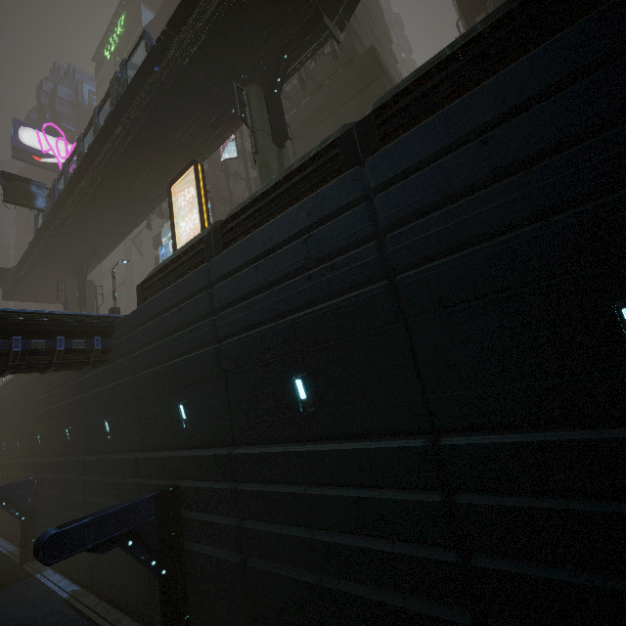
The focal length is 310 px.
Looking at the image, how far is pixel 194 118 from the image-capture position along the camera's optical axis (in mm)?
17922

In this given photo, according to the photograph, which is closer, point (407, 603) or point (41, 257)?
point (407, 603)

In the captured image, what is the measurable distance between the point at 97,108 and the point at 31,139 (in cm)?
3957

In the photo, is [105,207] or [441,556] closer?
[441,556]

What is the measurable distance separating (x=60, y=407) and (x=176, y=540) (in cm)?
1410

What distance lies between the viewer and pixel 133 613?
40.5 feet

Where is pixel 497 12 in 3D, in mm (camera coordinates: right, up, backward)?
(3684, 6010, -6254)

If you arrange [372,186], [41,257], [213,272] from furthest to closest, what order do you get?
[41,257] → [213,272] → [372,186]

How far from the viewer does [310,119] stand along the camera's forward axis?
23172 millimetres

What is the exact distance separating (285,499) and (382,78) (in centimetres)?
2258

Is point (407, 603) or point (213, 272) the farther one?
point (213, 272)

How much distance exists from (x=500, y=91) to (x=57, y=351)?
16573mm

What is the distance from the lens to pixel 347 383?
7.11m

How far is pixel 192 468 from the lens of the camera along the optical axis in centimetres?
1019

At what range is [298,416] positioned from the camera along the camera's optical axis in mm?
7906

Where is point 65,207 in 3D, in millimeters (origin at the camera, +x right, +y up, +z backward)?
(-18765, 7958, -23688)

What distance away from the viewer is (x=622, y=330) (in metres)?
4.43

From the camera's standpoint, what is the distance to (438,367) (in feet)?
19.5

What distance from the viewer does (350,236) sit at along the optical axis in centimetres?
707

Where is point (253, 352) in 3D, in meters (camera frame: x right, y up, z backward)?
(-1.66, -1.11, -8.77)

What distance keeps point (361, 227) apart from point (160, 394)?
1007 cm

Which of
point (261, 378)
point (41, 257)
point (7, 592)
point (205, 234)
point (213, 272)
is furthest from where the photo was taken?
point (41, 257)

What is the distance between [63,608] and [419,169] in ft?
71.4
